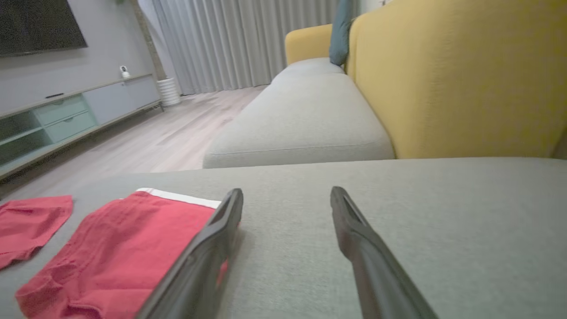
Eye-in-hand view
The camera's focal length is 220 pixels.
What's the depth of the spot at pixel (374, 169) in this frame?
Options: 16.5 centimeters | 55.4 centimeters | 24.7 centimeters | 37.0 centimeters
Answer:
37.0 centimeters
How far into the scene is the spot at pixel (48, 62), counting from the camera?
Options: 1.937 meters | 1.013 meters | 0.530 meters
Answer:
1.937 meters
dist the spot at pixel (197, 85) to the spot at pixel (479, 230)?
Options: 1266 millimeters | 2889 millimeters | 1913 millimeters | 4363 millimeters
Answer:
4363 millimeters
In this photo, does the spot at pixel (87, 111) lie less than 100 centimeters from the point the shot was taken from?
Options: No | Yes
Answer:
No
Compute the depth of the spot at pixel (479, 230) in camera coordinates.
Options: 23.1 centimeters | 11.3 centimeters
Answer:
23.1 centimeters
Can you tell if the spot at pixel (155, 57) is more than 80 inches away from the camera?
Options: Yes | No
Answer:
Yes
